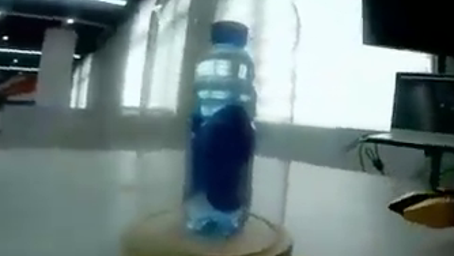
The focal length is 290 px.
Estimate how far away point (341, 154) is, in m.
1.467
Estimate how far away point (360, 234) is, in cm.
33.3
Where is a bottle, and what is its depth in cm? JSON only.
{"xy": [216, 192], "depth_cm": 26.6}
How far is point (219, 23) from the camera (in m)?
0.260
